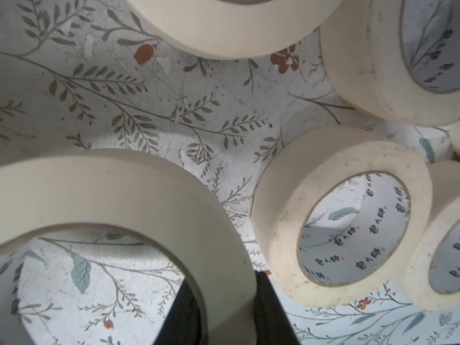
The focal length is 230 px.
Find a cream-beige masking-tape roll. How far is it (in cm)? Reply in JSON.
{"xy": [342, 201], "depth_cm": 18.5}
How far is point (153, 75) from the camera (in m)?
0.124
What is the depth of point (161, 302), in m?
0.173
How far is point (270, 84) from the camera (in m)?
0.140
